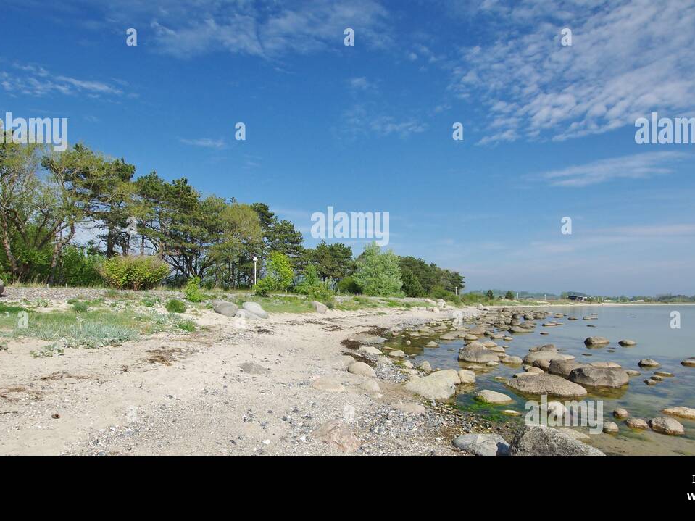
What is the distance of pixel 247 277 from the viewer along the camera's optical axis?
59.1 meters

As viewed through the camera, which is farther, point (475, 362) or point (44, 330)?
point (475, 362)

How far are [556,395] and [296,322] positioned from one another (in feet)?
56.0

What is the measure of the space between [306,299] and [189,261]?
22039mm

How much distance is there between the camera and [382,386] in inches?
473

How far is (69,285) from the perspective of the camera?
33.8 metres

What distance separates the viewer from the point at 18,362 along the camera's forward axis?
873 cm

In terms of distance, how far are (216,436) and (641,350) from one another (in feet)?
92.5

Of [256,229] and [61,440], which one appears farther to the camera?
[256,229]

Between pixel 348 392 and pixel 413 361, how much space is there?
317 inches

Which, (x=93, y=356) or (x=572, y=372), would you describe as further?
(x=572, y=372)

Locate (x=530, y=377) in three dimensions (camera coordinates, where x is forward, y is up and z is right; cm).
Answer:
(1355, -439, 685)

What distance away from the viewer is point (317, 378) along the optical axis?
1144 centimetres

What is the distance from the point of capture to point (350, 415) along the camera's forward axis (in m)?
8.57

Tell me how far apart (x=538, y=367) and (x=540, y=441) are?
495 inches

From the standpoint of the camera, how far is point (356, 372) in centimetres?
1361

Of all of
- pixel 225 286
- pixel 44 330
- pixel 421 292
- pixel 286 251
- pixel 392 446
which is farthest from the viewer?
pixel 421 292

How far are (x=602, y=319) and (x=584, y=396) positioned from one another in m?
58.4

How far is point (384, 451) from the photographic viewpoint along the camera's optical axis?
22.5 ft

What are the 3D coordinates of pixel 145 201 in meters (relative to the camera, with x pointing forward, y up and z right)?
(44.11, 7.07, -24.43)

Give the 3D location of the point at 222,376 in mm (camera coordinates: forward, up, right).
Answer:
(10429, -3322, -3568)

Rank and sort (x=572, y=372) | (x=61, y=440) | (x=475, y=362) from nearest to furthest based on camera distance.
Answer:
(x=61, y=440)
(x=572, y=372)
(x=475, y=362)

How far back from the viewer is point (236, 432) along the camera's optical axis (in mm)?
6939
